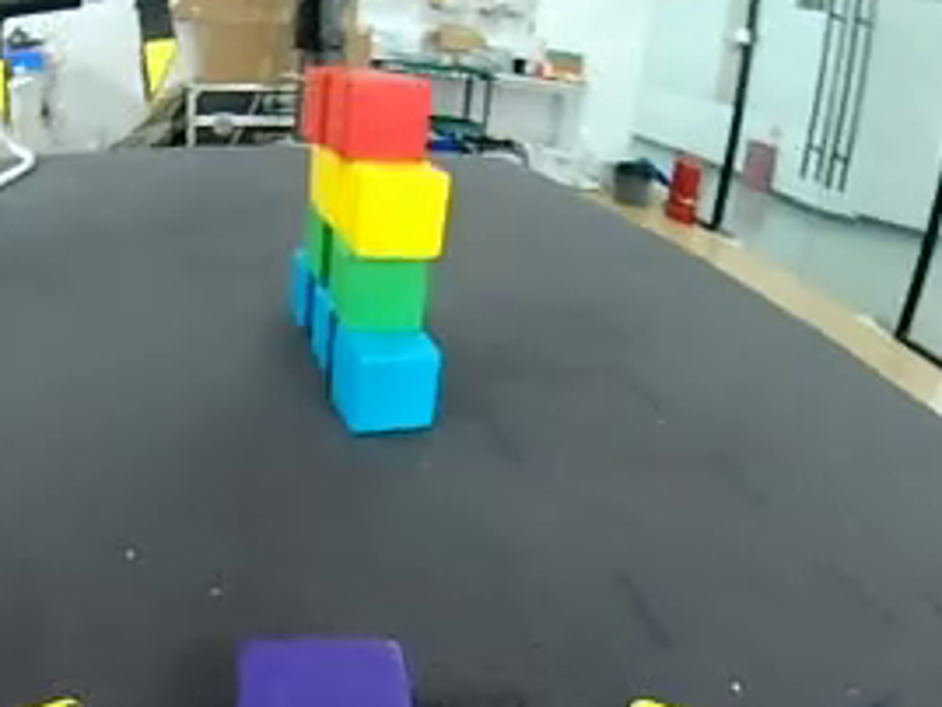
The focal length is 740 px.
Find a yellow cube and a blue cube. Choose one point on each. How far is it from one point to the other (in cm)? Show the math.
Yellow cube: at (397, 201), depth ~ 23.2 cm
Blue cube: at (386, 372), depth ~ 25.0 cm
Gap across the image ~ 5.5 cm
Depth gap = 25.0 - 23.2 = 1.8 cm
Distance = sqrt(gap across the image**2 + depth gap**2) = sqrt(5.5**2 + 1.8**2) = 5.8 cm
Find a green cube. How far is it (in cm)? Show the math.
Pixel: (379, 295)
Opposite edges: (331, 280), (426, 304)
Size in the image = sqrt((426 - 331)**2 + (304 - 280)**2) = 98 px
True size ~ 3.4 cm
Depth = focal length * true size / size in the image = 740 * 3.4 / 98 = 25.7 cm
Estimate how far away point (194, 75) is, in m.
3.87
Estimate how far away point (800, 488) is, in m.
0.26
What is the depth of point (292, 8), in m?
3.64
